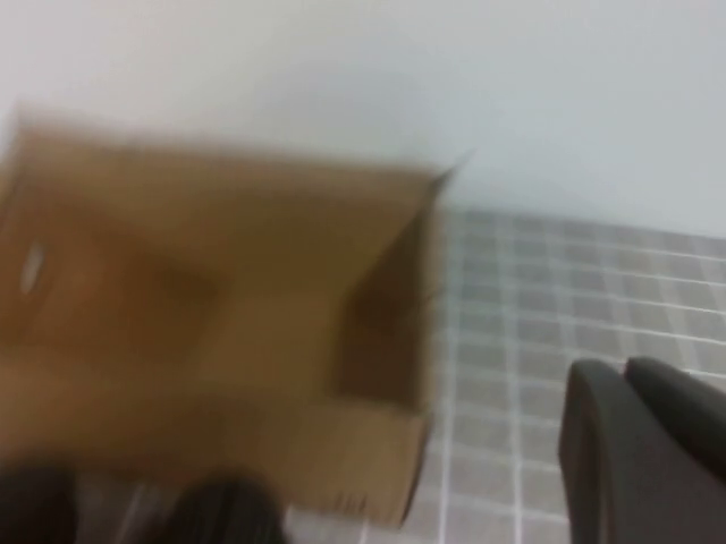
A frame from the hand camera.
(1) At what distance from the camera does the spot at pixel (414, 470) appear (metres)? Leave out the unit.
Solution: 0.37
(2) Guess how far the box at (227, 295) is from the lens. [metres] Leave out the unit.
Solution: 0.56
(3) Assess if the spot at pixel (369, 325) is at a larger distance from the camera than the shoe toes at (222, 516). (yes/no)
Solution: Yes.
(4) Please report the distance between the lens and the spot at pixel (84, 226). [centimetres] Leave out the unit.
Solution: 54
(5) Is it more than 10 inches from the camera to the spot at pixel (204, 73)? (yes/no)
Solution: Yes.
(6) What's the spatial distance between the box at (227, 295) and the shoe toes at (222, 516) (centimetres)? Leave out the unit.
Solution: 21
